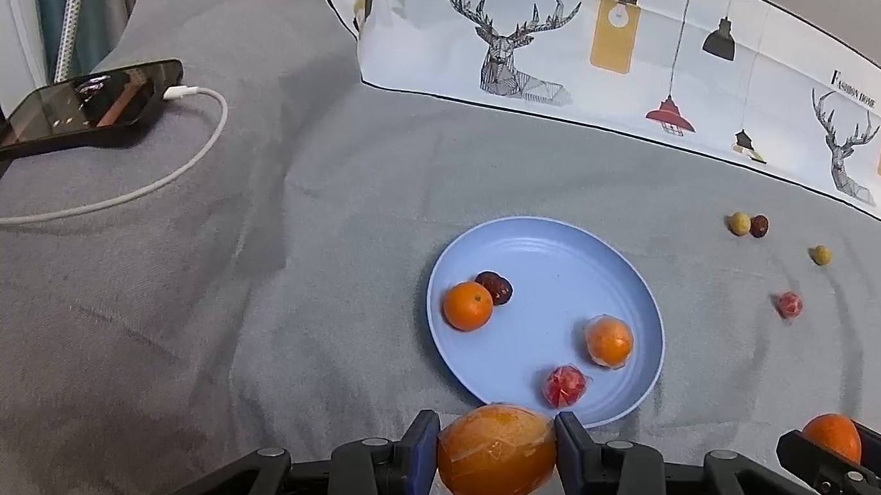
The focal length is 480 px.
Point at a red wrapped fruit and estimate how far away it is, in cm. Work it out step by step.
Position in the image: (566, 386)
Edge pixels: (548, 401), (580, 370)
Span in pixels = √((580 − 548)² + (401 − 370)²) = 45 px
Physical span ≈ 3.3 cm
Distance = focal length × physical span ÷ span in pixels = 480 × 3.3 ÷ 45 = 35.2 cm
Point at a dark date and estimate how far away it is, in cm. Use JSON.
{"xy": [496, 287], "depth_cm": 38.5}
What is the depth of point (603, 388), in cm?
36.9
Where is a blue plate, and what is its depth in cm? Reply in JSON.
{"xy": [559, 270], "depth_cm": 42.8}
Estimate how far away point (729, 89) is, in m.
0.630
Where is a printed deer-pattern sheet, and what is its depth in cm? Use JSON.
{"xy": [643, 45], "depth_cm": 59.9}
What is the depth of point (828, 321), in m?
0.481
